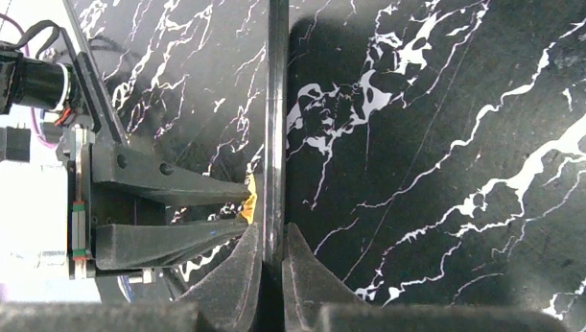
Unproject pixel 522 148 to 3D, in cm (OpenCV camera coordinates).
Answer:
(11.9, -0.9, 22.0)

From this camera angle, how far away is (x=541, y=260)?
211 millimetres

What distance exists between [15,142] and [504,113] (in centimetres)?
23.3

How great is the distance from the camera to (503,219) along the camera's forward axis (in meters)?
0.22

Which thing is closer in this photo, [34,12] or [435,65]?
[435,65]

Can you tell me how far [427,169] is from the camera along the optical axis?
250 millimetres

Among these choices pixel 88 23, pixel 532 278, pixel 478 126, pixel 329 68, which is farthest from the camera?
pixel 88 23

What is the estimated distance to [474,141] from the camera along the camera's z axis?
235 millimetres

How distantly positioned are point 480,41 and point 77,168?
22.9 cm

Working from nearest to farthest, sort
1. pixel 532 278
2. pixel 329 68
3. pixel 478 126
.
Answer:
pixel 532 278, pixel 478 126, pixel 329 68

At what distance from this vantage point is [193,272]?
1.233 feet

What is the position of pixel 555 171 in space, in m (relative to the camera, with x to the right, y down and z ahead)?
(0.131, 0.003, 0.210)

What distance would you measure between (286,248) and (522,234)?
0.16 meters

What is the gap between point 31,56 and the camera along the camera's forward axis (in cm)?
61.7

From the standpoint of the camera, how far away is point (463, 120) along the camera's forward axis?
239mm

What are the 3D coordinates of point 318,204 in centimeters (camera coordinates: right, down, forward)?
(1.8, 2.8, 29.6)

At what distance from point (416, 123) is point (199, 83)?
21.3cm

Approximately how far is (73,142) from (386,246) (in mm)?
193

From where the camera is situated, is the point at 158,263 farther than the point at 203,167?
No

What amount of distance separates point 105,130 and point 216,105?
0.641ft

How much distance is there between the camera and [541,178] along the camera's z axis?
21.4cm

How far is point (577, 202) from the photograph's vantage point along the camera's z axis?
0.669ft

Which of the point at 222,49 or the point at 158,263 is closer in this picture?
the point at 158,263
